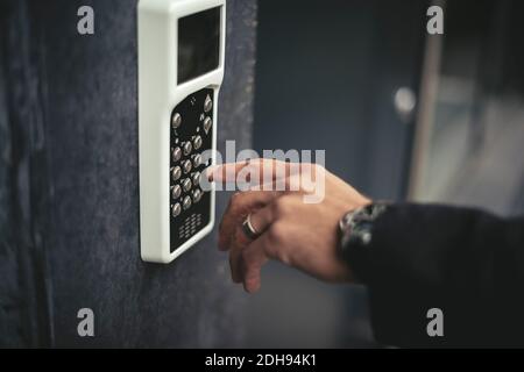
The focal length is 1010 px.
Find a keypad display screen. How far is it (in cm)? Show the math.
Location: (198, 44)
Edges: (188, 80), (209, 9)
Apparent span = √((209 − 188)² + (80 − 9)²) = 74 px
Physical span ≈ 7.2 cm
Depth = focal length × physical span ÷ apparent span = 1010 × 7.2 ÷ 74 = 98.3 cm
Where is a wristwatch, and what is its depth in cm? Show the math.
Location: (359, 234)
Edges: (349, 264), (370, 204)
Apparent span = √((370 − 349)² + (264 − 204)²) = 64 px
Physical span ≈ 6.0 cm
Depth = focal length × physical span ÷ apparent span = 1010 × 6.0 ÷ 64 = 94.7 cm
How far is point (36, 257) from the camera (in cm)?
88.0
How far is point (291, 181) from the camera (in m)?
1.004
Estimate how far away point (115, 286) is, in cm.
98.3
